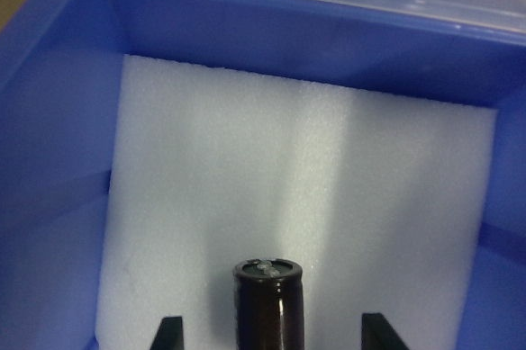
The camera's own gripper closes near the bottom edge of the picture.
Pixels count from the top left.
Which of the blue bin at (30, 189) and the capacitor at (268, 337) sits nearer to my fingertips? The hand is nearer to either the blue bin at (30, 189) or the capacitor at (268, 337), and that one is the capacitor.
